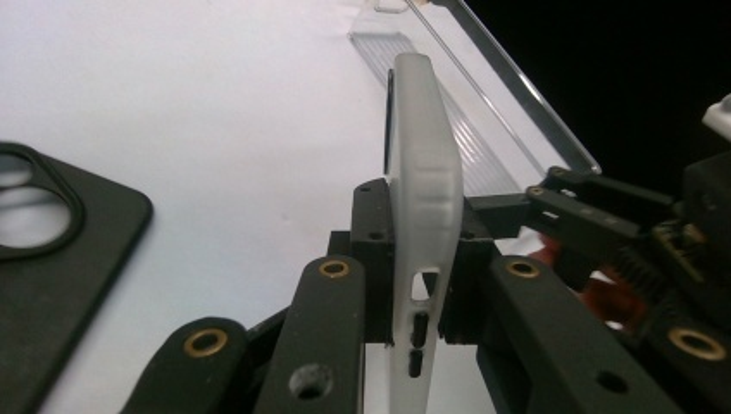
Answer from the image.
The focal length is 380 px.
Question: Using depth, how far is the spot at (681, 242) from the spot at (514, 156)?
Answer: 11.4 inches.

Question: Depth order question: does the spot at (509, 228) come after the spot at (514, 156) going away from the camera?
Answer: No.

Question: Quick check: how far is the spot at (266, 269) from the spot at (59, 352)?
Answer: 3.8 inches.

